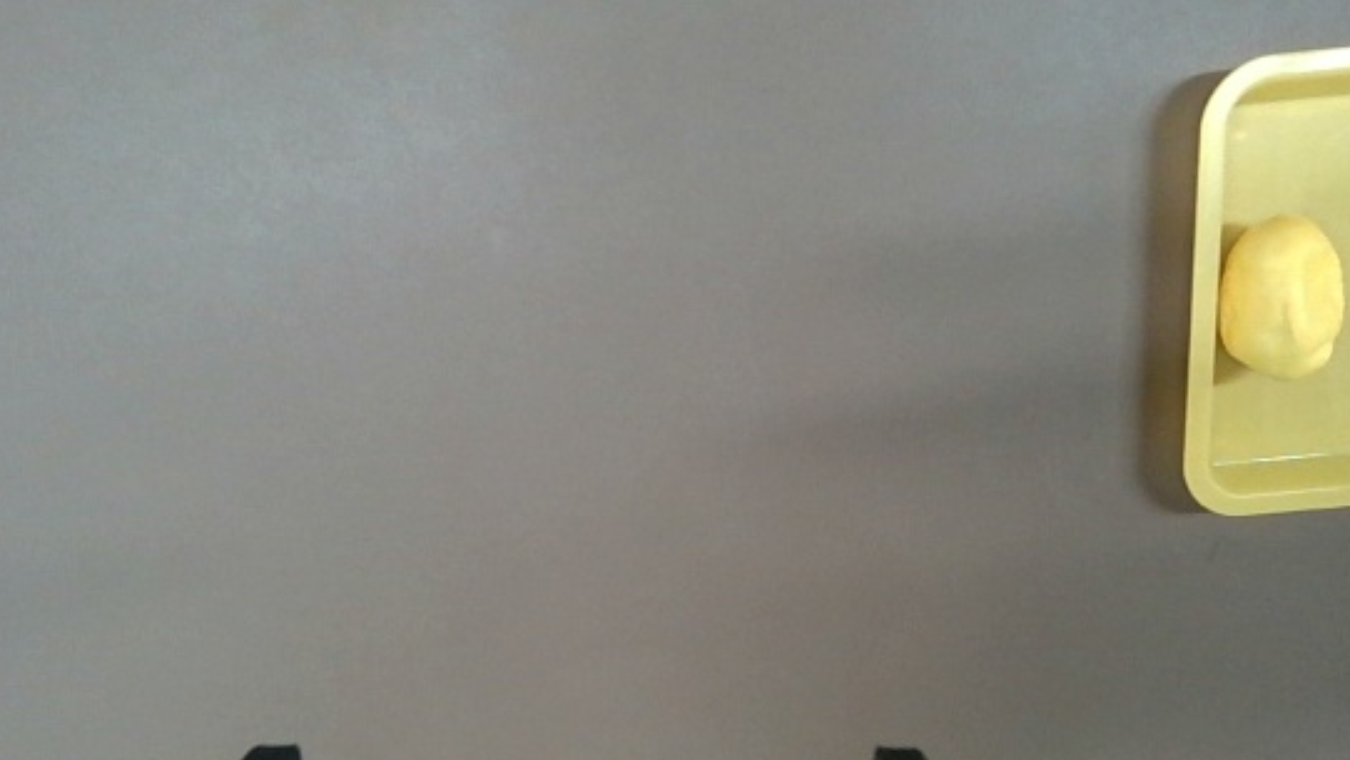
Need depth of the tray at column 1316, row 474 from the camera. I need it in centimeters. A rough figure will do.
58 centimeters

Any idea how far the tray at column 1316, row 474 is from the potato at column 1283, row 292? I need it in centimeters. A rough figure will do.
13 centimeters

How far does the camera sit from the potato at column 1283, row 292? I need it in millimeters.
523 millimeters

